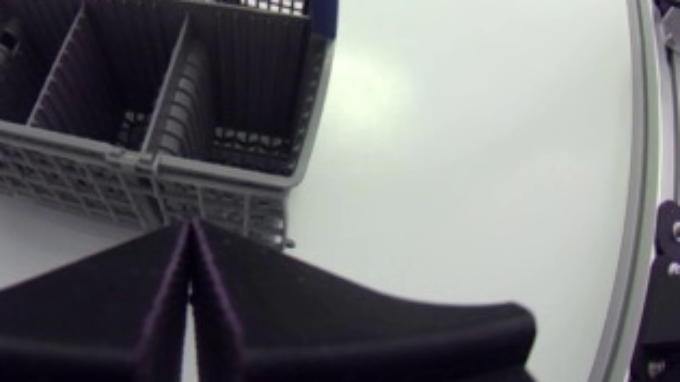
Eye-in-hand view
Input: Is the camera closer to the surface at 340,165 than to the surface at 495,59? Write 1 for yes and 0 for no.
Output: 1
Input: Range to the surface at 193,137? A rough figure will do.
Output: Roughly 8 in from the viewpoint.
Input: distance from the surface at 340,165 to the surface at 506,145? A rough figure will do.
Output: Approximately 5 in.
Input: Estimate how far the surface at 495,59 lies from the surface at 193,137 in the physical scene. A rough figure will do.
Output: Around 10 in, point to point.
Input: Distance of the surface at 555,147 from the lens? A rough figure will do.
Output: I'd say 13 in.
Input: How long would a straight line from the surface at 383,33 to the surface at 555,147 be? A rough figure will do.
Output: They're about 6 in apart.
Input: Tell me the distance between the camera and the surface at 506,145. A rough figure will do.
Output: Close to 13 in.
